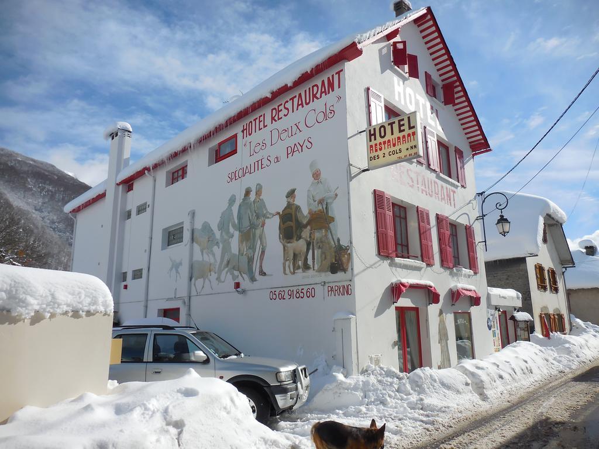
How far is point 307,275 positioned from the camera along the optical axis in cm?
1113

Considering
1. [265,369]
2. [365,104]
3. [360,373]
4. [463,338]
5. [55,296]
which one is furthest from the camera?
[463,338]

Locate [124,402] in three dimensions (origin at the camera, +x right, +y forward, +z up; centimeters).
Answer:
(-181, 449, -184)

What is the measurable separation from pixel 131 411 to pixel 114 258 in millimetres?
16014

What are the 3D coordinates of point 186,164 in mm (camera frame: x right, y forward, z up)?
(-4330, 16703, 2305)

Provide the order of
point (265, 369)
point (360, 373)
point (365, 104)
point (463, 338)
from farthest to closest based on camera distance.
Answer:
point (463, 338), point (365, 104), point (360, 373), point (265, 369)

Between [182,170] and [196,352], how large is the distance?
35.6 ft

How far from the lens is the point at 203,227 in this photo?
14820 millimetres

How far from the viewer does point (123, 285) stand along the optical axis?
18.3 meters

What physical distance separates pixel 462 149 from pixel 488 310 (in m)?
6.39

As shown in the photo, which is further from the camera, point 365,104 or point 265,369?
point 365,104

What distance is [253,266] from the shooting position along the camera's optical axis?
12656 mm

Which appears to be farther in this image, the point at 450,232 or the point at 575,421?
the point at 450,232

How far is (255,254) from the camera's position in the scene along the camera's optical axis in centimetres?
1268

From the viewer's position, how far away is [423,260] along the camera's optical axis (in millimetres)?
12961

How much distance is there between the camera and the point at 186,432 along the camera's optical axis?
4449mm

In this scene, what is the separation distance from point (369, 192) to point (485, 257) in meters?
13.4

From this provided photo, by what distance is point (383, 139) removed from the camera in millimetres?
10742

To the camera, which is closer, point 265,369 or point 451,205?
point 265,369

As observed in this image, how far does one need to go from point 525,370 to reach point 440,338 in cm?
243

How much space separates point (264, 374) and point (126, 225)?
14304 millimetres

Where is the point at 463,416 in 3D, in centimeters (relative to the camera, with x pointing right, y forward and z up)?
(298, 789, -349)

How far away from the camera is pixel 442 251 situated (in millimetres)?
13992
